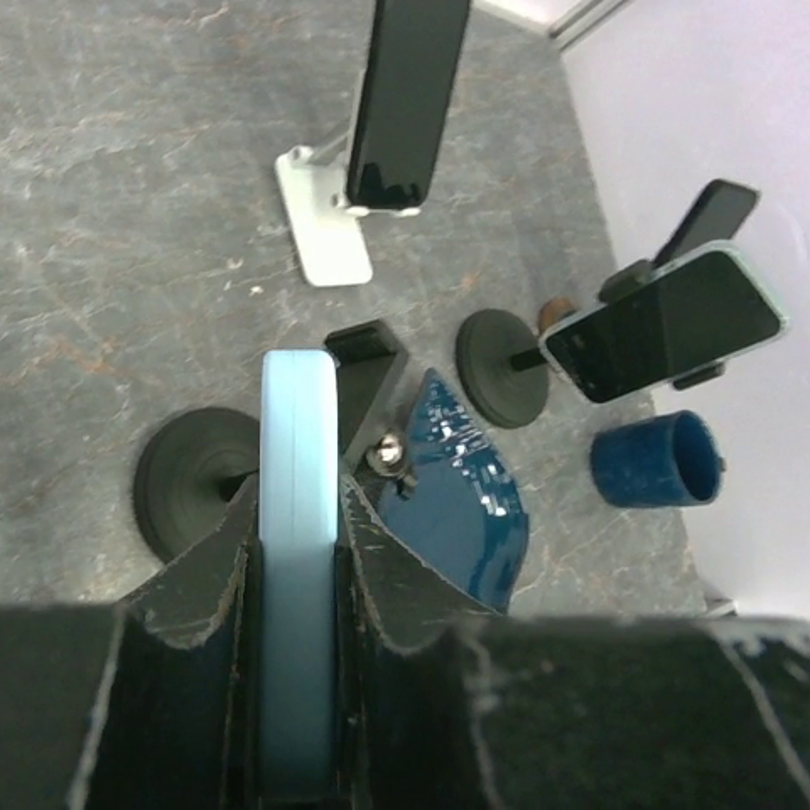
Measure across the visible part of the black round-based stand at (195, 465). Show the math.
Actual span: about 10.0 cm
Edge pixels: (145, 539), (233, 411)
Span in pixels = sqrt((233 - 145)^2 + (539 - 411)^2) = 155 px
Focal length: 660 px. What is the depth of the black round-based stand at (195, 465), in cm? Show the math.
Depth = focal length * actual span / span in pixels = 660 * 10.0 / 155 = 42.6 cm
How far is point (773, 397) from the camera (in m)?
0.681
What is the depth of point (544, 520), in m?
0.601
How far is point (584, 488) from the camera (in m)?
0.646
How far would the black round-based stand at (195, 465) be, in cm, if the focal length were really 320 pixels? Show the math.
Depth = focal length * actual span / span in pixels = 320 * 10.0 / 155 = 20.6 cm
